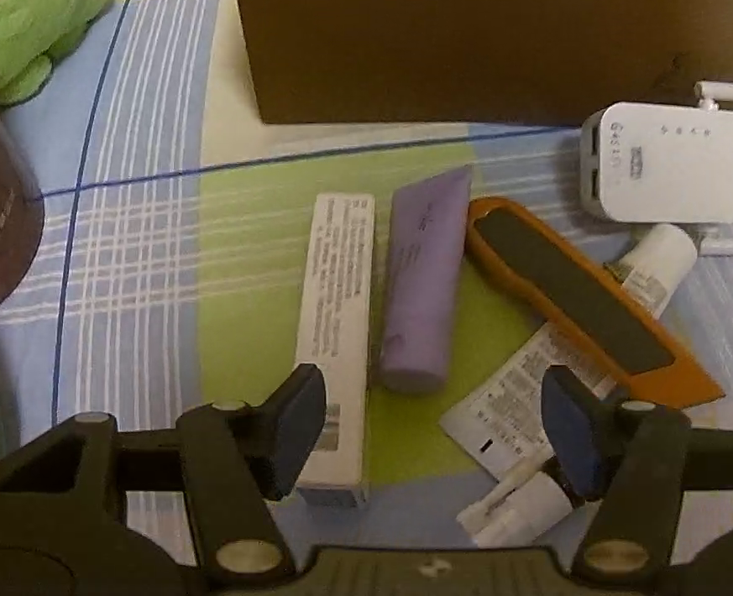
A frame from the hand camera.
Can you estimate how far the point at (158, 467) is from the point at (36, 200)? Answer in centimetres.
26.3 centimetres
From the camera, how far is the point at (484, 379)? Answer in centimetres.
26.4 centimetres
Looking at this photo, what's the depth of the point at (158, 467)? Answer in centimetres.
9.5 centimetres
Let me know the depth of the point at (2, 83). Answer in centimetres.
31.5 centimetres
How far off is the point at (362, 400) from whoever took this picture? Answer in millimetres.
221 millimetres
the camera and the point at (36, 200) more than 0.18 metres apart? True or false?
true
